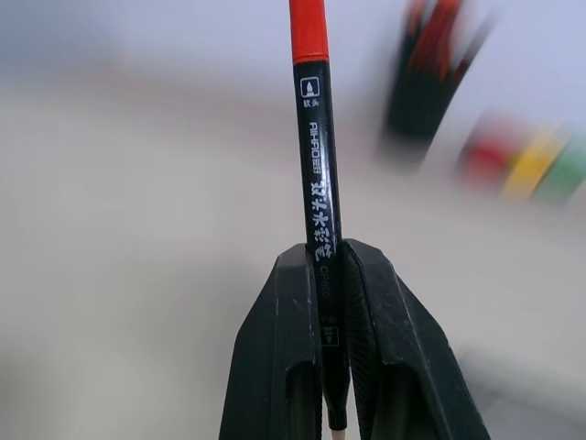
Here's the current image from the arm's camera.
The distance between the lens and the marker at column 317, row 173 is 9.2 cm.
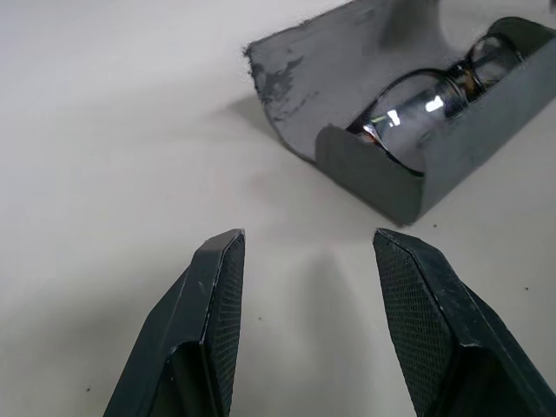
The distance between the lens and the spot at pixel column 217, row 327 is 6.6 cm.
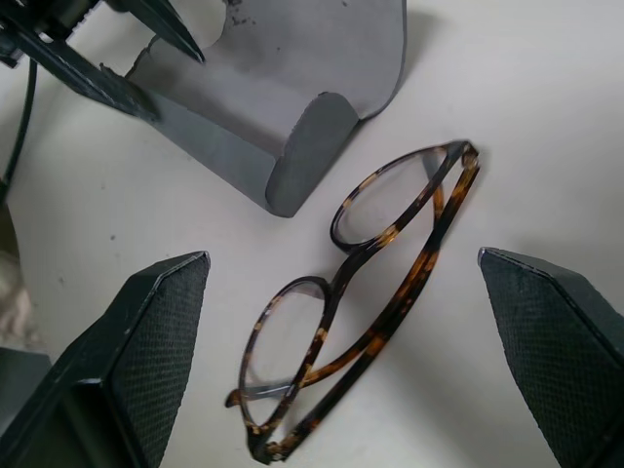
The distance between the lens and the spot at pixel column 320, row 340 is 13.7 cm.
